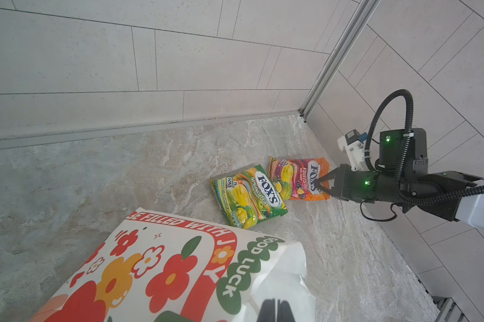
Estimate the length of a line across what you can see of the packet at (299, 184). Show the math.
True size ≈ 9.8 cm
Edges: (299, 159), (299, 199)
Apparent size = 199 - 159 = 40 px
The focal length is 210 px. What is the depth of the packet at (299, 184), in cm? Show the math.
Depth = focal length · true size / apparent size = 210 · 9.8 / 40 = 51.5 cm
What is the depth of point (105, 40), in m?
0.363
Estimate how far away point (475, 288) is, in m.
0.565
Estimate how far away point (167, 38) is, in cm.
41.0
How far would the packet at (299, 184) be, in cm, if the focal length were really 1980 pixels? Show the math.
Depth = focal length · true size / apparent size = 1980 · 9.8 / 40 = 485.1 cm
